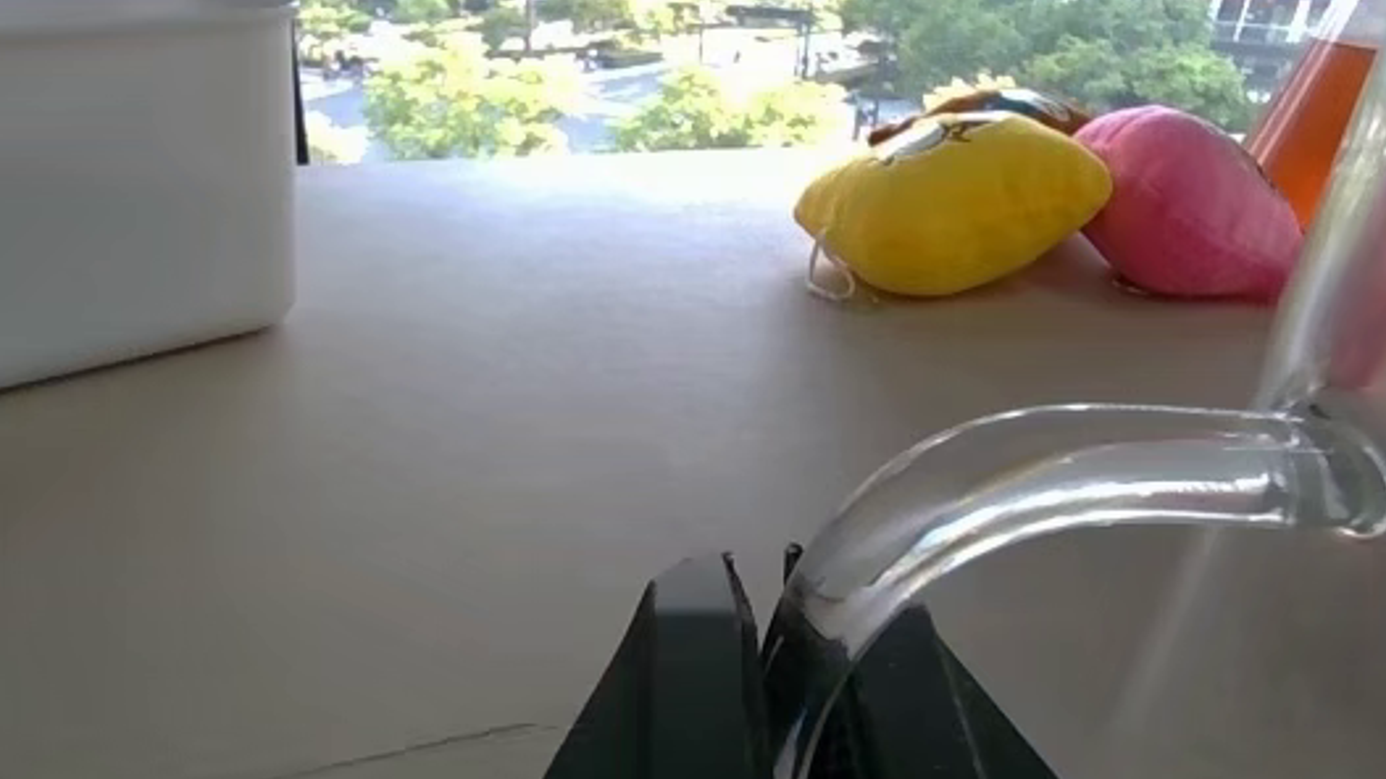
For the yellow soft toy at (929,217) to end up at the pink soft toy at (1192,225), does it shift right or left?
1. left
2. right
2
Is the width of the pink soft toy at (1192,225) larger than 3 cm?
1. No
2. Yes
2
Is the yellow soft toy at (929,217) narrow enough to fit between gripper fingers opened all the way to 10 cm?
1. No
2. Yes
2
